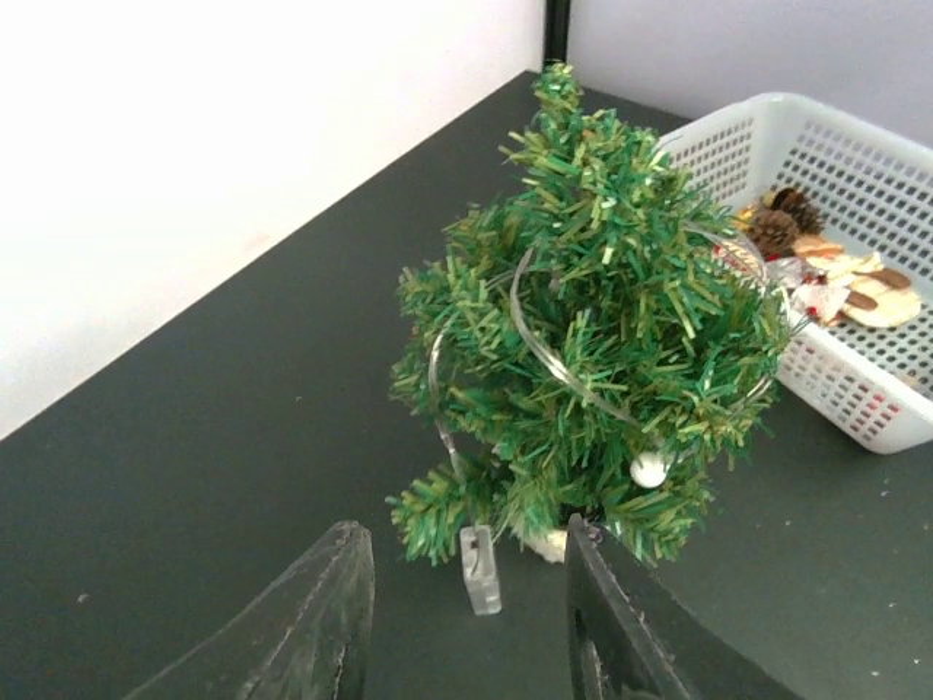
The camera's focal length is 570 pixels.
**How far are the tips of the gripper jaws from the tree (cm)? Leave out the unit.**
15.7

